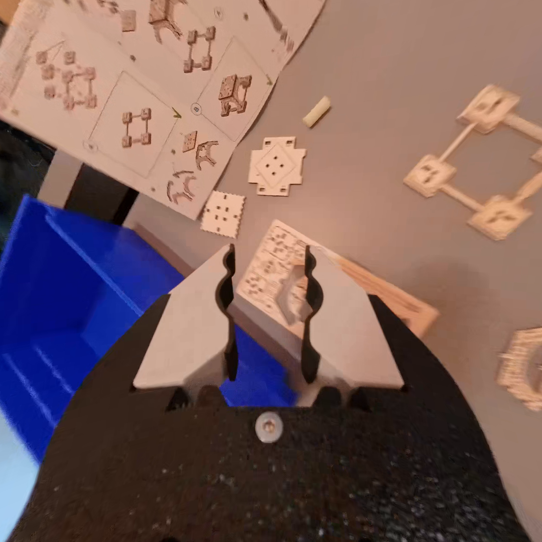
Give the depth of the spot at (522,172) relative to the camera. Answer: around 16.9 cm
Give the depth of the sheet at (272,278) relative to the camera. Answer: around 23.7 cm
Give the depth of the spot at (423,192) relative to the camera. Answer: around 18.9 cm
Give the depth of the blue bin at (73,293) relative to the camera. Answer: around 29.5 cm
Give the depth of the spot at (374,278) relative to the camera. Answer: around 20.6 cm
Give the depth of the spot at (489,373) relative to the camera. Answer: around 18.0 cm
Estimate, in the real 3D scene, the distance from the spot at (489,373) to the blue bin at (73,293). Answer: around 44.8 cm
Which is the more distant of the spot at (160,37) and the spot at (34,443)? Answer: the spot at (34,443)
